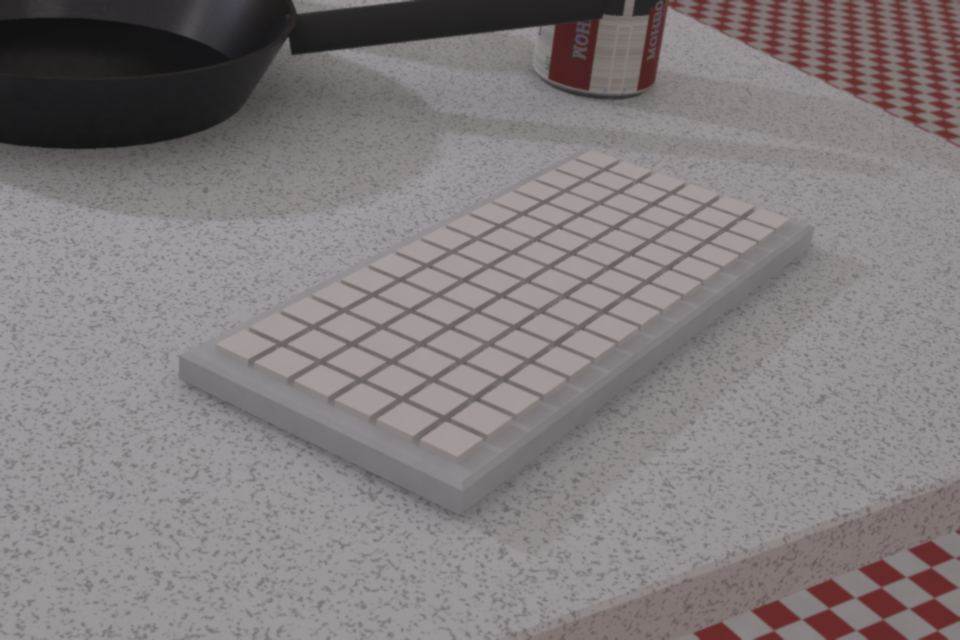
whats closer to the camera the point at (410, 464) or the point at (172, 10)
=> The point at (410, 464).
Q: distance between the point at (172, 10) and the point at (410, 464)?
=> 48.1cm.
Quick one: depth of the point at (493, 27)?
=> 87.4cm.
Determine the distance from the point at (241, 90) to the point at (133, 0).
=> 16.4cm.
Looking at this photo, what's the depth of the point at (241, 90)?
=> 82.5cm.
